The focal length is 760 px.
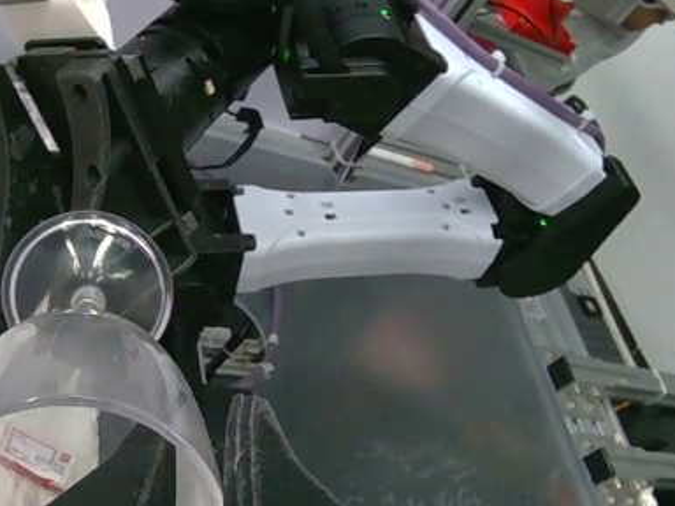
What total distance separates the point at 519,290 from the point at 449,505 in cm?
20.5

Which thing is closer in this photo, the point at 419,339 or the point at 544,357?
the point at 419,339

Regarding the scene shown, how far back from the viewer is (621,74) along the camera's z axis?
2709mm

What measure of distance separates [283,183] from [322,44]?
44.4 cm

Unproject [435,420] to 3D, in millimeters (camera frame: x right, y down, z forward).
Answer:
(90, 158, 720)

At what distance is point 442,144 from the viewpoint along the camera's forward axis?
1.557 feet

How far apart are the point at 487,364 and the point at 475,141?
39.1 cm

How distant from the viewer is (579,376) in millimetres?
851

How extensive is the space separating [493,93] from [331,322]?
1.050 feet

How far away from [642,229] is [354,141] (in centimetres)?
196.6

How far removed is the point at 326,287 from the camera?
755 mm

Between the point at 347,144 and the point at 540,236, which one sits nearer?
the point at 540,236

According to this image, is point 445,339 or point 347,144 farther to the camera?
point 347,144

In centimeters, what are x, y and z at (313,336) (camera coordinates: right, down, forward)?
(-2.4, 7.8, 70.3)

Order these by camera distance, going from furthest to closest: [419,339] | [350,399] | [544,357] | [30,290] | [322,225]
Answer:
[544,357] → [419,339] → [350,399] → [322,225] → [30,290]

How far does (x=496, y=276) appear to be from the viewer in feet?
1.922

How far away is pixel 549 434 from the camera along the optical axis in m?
0.798

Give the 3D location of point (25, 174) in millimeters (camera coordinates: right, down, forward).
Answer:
(-142, -36, 336)

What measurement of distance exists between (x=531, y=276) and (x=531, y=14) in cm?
97.7

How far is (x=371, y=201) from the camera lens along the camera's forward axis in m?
0.565

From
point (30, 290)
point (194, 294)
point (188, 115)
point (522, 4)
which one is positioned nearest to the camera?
point (30, 290)

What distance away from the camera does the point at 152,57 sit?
349 millimetres

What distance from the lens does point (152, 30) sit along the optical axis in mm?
367
